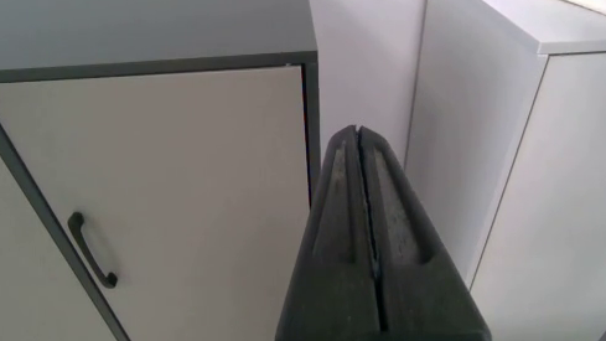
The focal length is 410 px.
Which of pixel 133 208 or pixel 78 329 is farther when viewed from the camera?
pixel 78 329

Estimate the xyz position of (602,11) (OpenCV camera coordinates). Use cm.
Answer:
(26.1, -13.8, 33.1)

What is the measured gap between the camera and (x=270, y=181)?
1.203 feet

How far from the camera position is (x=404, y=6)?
20.57 inches

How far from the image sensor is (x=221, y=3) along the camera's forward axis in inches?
15.56

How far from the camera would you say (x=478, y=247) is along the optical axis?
0.433 m

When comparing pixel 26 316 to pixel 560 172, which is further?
pixel 26 316

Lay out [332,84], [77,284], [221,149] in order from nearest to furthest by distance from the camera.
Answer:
[221,149], [77,284], [332,84]

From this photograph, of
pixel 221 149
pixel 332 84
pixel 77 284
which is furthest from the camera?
pixel 332 84

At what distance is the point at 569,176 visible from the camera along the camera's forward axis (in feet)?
1.214

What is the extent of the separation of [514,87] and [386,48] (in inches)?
10.15

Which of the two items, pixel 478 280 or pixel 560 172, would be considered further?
pixel 478 280

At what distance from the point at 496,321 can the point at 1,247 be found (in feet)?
1.881

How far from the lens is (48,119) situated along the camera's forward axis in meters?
0.317

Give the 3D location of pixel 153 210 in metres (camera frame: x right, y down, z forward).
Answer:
(-0.137, 0.036, 0.381)

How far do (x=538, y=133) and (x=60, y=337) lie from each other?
1.869ft

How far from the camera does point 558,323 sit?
1.759ft

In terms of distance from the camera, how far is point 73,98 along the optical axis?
0.307m

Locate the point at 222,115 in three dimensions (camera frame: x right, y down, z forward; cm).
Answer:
(-6.3, -4.3, 32.2)

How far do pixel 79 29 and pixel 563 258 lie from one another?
544mm

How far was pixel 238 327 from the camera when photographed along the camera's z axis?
20.13 inches

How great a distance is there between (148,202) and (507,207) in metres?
0.344

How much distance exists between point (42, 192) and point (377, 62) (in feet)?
1.399
